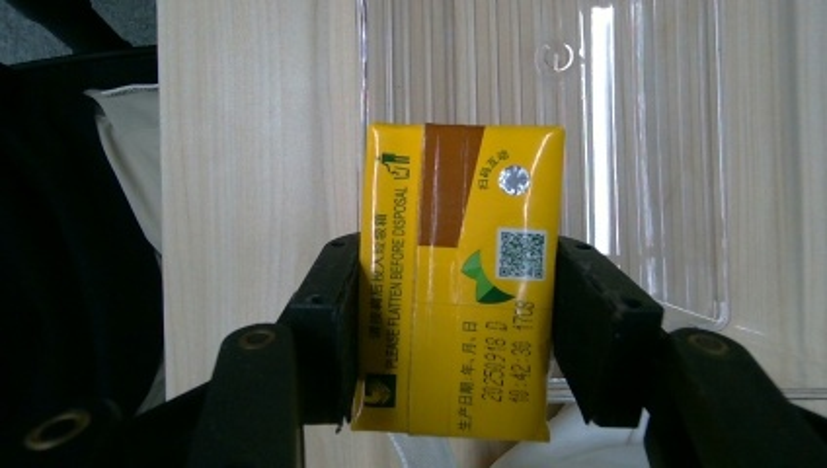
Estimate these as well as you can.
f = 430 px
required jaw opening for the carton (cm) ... 3.2
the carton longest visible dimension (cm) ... 5.1
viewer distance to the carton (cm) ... 6.9
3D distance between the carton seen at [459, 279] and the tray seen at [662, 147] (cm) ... 17.1
